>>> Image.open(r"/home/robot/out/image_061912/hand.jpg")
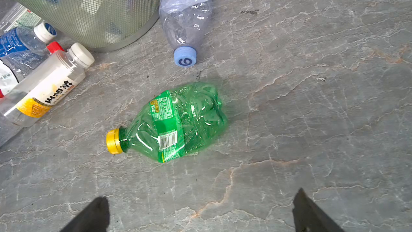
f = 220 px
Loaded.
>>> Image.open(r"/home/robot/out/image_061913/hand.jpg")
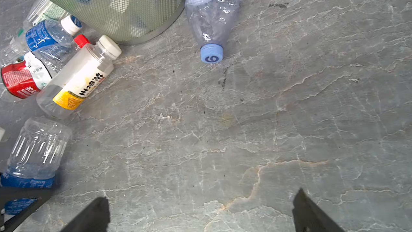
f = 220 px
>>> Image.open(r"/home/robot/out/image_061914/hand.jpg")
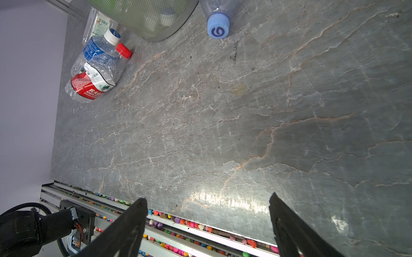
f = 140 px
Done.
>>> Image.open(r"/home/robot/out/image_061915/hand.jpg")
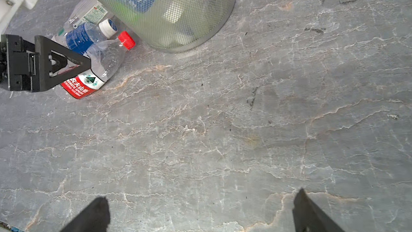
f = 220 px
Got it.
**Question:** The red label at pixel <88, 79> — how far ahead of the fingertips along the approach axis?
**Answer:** Approximately 31.3cm

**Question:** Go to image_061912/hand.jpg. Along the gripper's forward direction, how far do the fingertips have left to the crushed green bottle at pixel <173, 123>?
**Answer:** Approximately 16.5cm

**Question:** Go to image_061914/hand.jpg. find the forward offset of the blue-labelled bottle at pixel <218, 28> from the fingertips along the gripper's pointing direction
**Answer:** Approximately 17.7cm

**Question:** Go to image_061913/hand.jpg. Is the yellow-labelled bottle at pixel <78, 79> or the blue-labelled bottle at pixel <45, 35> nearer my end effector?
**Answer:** The yellow-labelled bottle

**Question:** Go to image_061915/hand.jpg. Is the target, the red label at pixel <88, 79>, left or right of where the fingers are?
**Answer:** Left

